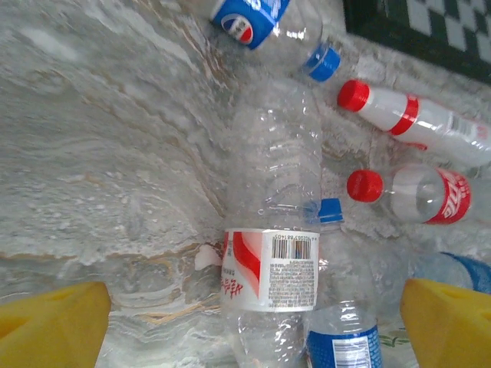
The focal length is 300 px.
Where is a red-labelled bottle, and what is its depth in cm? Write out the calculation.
Pixel: (418, 122)
Opposite edges: (408, 144), (425, 99)
Apparent size = sqrt((425 - 408)^2 + (144 - 99)^2) = 48 px
Physical size ≈ 4.9 cm
Distance = focal length * physical size / apparent size = 300 * 4.9 / 48 = 30.6 cm
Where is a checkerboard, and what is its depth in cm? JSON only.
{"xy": [443, 32], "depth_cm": 37.2}
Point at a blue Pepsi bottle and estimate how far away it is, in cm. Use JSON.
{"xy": [280, 28], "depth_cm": 23.2}
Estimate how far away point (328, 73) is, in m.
0.268
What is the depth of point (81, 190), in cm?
19.1
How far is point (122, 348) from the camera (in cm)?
18.9
